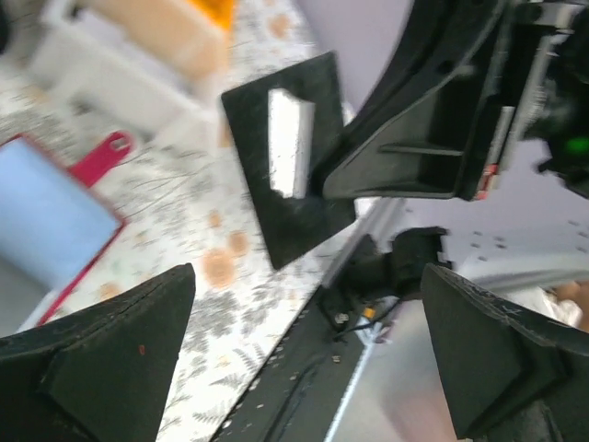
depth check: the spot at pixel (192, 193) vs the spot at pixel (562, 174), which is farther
the spot at pixel (192, 193)

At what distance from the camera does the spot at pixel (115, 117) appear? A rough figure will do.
Its depth is about 377 mm.

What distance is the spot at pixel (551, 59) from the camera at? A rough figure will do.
I'd estimate 224 mm.

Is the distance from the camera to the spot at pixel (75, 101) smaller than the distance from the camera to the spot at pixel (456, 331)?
Nope

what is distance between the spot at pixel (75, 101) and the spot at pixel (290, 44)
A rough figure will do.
Roughly 425 mm in a straight line.

